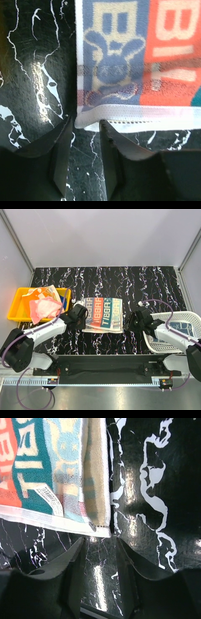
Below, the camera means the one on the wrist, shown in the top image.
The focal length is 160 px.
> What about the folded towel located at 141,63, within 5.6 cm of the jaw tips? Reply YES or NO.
NO
